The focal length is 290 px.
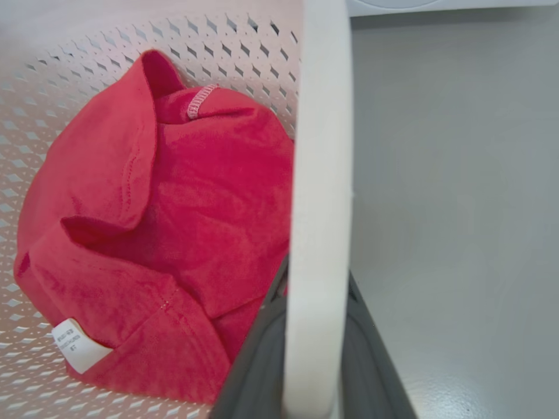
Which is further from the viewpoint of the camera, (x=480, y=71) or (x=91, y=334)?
(x=480, y=71)

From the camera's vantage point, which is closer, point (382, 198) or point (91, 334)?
point (91, 334)

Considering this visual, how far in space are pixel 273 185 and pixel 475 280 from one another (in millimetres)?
159

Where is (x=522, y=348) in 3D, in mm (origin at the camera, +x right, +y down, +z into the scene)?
(163, 93, 167)

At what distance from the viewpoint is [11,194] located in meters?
0.23

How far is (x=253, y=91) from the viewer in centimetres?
19.2

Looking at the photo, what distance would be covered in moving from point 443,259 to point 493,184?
0.222ft

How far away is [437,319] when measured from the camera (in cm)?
19.1

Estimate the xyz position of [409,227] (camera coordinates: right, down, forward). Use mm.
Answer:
(100, 13, 213)

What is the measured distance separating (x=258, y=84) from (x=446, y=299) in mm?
195

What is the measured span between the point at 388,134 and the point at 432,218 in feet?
0.26

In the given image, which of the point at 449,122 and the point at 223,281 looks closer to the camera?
the point at 223,281

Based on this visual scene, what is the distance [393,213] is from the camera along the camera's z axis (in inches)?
8.63

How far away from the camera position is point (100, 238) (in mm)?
167

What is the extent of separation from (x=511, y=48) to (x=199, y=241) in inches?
11.06

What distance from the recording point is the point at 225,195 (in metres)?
0.17

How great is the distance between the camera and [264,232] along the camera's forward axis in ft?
0.54

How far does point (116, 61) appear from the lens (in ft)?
0.70

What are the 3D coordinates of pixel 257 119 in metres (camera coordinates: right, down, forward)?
(-0.012, -0.052, 0.172)

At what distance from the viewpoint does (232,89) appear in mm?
187

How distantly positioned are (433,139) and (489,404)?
196 mm
